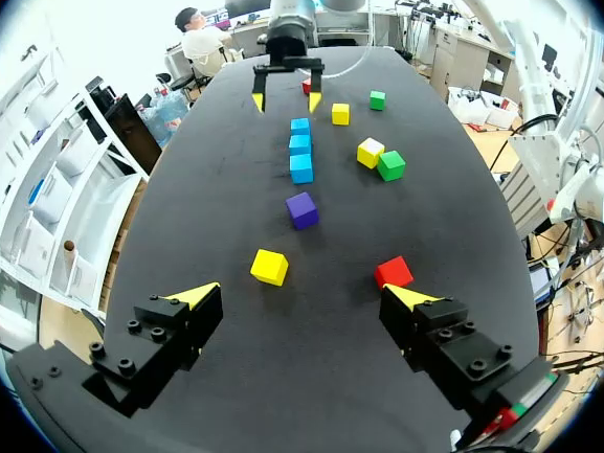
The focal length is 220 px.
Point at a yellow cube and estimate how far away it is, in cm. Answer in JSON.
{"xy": [270, 266], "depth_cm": 23.0}
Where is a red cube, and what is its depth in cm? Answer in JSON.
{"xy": [395, 272], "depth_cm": 20.7}
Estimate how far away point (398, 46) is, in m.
2.067
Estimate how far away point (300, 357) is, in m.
0.196
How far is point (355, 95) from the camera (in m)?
0.454
